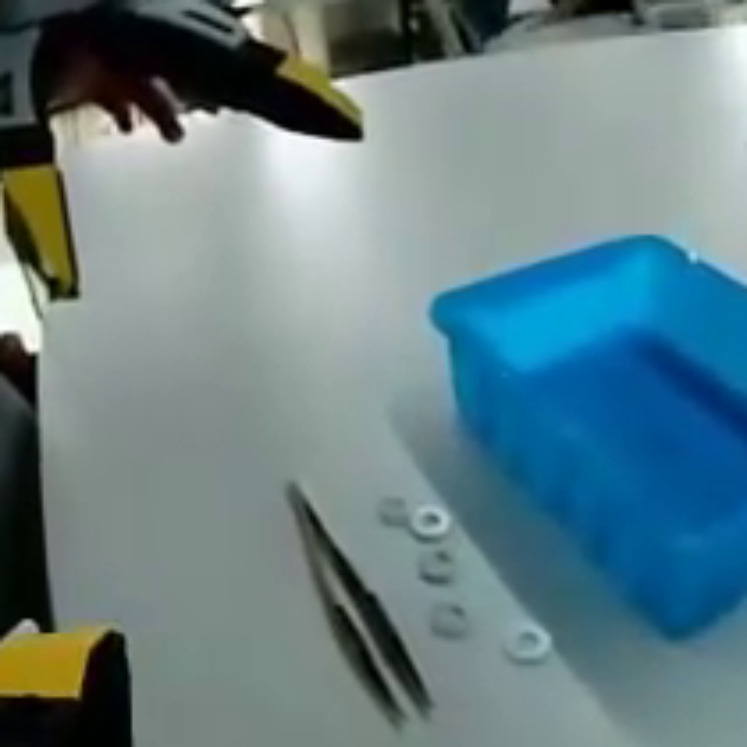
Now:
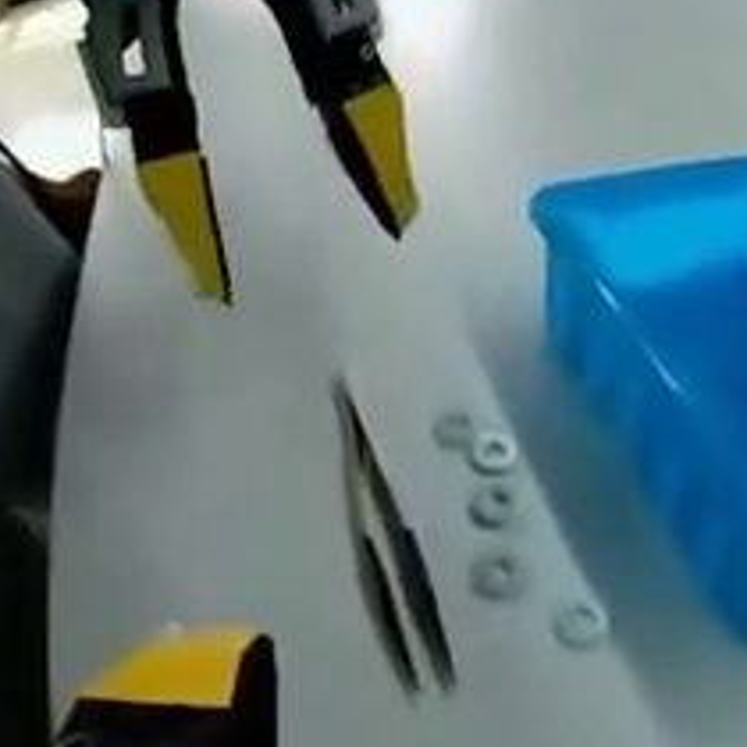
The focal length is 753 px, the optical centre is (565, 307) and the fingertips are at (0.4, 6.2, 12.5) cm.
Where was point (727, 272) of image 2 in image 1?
[611, 343]
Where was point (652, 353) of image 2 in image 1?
[552, 417]
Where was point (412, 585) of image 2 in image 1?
[382, 638]
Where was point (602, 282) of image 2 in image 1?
[503, 368]
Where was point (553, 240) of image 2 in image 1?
[454, 338]
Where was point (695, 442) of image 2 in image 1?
[601, 484]
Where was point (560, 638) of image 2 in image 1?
[512, 660]
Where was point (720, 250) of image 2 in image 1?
[602, 326]
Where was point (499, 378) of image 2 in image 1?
[426, 462]
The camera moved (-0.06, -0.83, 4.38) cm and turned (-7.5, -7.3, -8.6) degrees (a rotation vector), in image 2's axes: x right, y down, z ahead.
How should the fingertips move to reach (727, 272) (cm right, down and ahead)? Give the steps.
Match in image 1: (611, 343)
Lens distortion: too large to triangulate
Depth by eye ≈ 31.2 cm
Right of the camera = (x − centre x) × depth / focal length = (727 − 565) × 31.2 / 753 = 6.7 cm
Down from the camera = (y − centre y) × depth / focal length = (272 − 307) × 31.2 / 753 = -1.5 cm
Offset = (right, down, depth) − fingertips = (6.7, -1.5, 31.2) − (0.4, 6.2, 12.5) = (6.3, -7.7, 18.7) cm
Would closing now pinch that exact spot? no
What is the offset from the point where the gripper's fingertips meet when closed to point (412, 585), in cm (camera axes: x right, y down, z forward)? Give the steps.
Match in image 1: (382, 638)
Lens distortion: too large to triangulate
Depth by eye ≈ 19.7 cm
Right of the camera ≈ -4.3 cm
Down from the camera ≈ 7.8 cm
Offset = (right, down, depth) − fingertips = (-4.3, 7.8, 19.7) − (0.4, 6.2, 12.5) = (-4.7, 1.6, 7.2) cm
Would closing now pinch that exact spot? no
